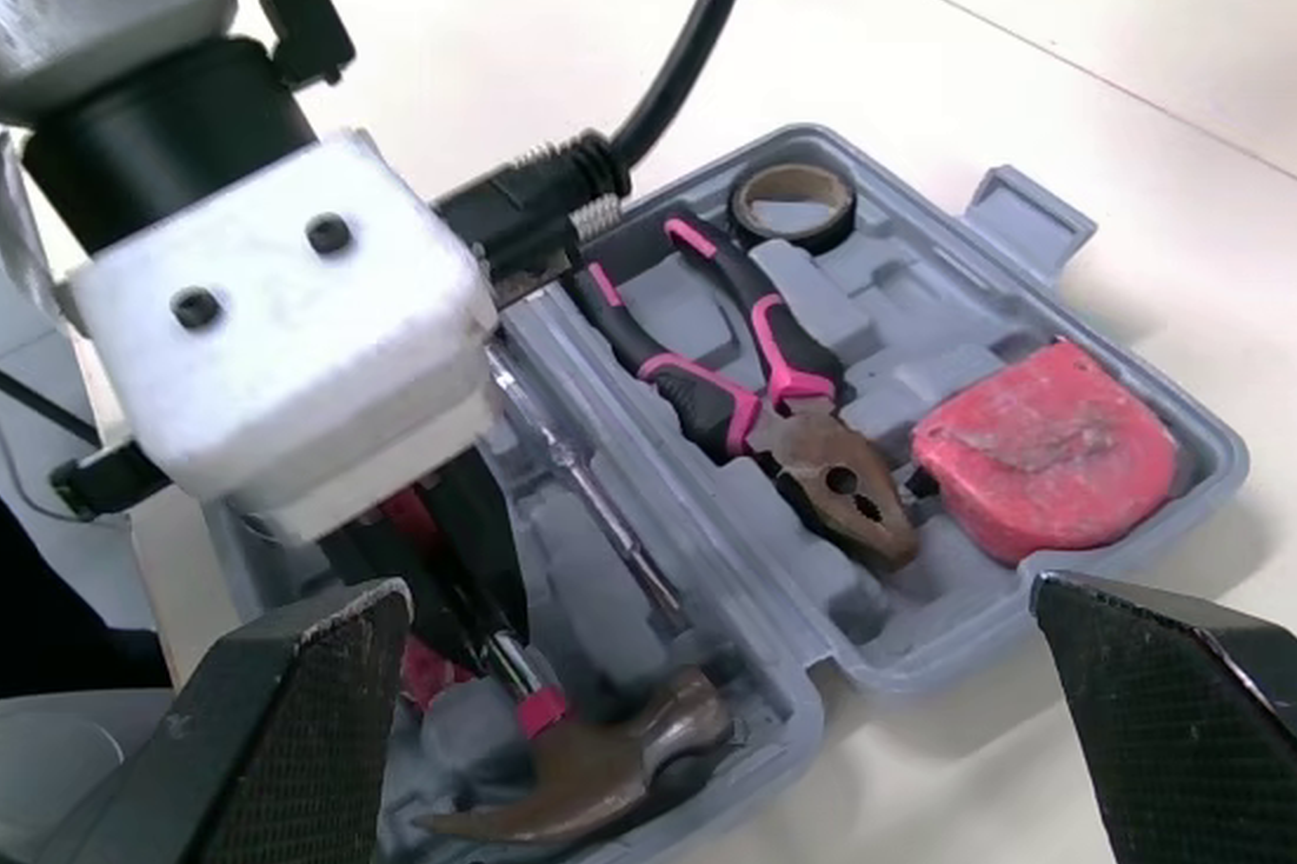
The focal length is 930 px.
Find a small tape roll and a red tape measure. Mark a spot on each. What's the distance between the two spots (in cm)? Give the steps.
Small tape roll: pixel (787, 198), depth ≈ 32.7 cm
Red tape measure: pixel (1041, 450), depth ≈ 23.5 cm
Difference in the image plane ≈ 11.0 cm
Depth difference = 32.7 − 23.5 = 9.2 cm
Total distance = √(difference in the image plane² + depth difference²) = √(11.0² + 9.2²) = 14.3 cm
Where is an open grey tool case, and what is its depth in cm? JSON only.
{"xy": [935, 321], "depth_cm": 28.2}
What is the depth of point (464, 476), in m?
0.20
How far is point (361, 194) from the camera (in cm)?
12.4
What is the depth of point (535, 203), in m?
0.15
